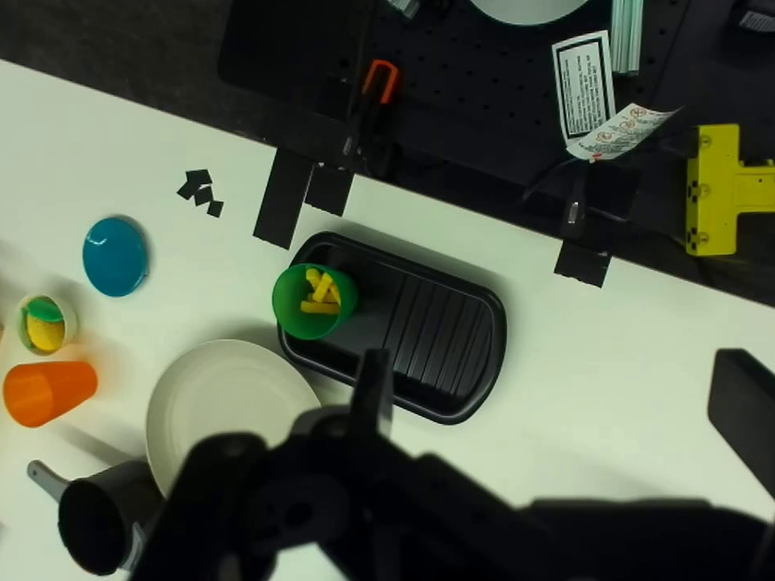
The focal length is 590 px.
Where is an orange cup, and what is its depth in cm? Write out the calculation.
Location: (48, 393)
Edge pixels: (47, 362), (53, 419)
Apparent size = √((53 - 47)² + (419 - 362)²) = 57 px
True size ≈ 6.9 cm
Depth = focal length · true size / apparent size = 590 · 6.9 / 57 = 71.4 cm
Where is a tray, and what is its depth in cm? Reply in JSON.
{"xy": [444, 332], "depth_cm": 63.7}
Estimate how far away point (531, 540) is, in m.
0.078
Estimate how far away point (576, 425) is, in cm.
60.8
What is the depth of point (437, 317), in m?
0.638
